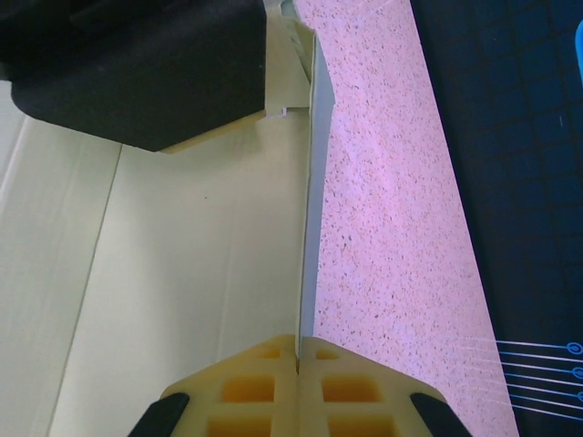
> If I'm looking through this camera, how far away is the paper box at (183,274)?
The z-distance from the camera to the paper box at (183,274) is 131 mm.
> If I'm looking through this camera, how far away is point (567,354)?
The z-distance from the camera to point (567,354) is 470 mm.
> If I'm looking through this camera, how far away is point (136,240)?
The z-distance from the camera to point (136,240) is 140 mm.
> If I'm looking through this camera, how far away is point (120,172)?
The z-distance from the camera to point (120,172) is 148 mm.
